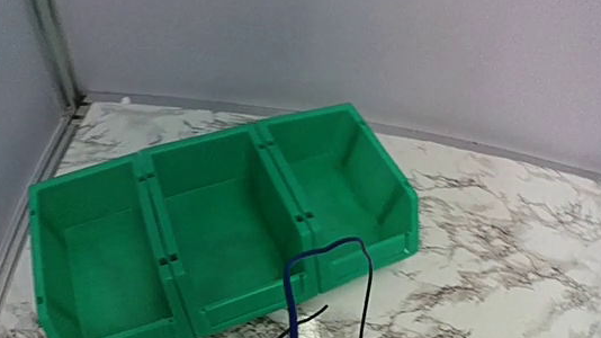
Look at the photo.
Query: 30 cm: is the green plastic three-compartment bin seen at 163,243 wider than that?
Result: No.
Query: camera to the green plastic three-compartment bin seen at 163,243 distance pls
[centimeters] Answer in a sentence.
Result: The z-distance from the camera to the green plastic three-compartment bin seen at 163,243 is 30 cm.
